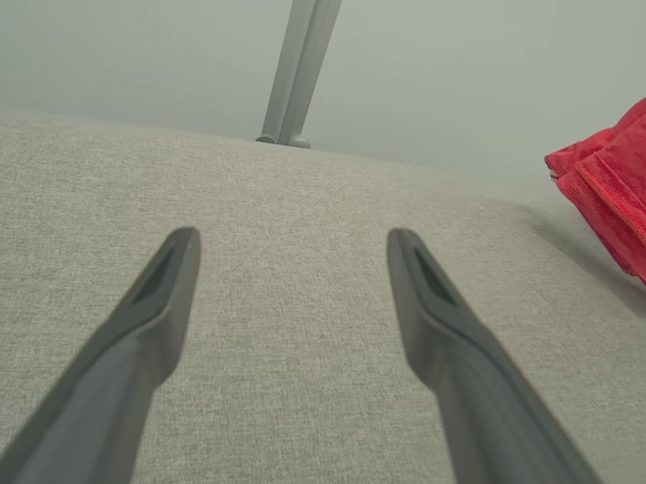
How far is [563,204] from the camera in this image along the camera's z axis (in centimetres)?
49.4

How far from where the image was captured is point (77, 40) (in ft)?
1.826

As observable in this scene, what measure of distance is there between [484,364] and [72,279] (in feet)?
0.654

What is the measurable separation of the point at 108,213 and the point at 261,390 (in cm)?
13.9

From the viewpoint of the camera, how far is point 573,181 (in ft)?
1.357

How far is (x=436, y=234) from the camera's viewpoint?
35.8 cm

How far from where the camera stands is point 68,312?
20.1cm

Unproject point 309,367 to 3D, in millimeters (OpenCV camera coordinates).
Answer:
(-7, 59, 222)

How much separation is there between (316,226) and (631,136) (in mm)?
278

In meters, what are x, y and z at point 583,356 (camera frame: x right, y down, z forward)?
(0.157, 0.069, 0.298)

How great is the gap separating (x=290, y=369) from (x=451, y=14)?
61.4 cm

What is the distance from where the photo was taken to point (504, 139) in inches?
32.71

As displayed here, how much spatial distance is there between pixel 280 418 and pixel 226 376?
0.029m

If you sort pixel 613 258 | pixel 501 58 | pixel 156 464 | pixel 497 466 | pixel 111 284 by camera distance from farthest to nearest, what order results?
pixel 501 58, pixel 613 258, pixel 111 284, pixel 156 464, pixel 497 466

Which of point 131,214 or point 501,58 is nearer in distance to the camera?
point 131,214

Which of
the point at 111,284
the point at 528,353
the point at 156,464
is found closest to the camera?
the point at 156,464

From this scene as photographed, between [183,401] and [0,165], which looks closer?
[183,401]

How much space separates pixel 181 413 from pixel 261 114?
58.9cm

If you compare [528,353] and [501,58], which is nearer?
[528,353]

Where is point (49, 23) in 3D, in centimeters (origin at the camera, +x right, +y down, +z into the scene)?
(-33.8, -27.1, 53.3)

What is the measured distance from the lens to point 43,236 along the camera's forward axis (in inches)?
9.05

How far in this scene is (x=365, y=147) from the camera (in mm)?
774

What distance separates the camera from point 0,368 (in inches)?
6.72
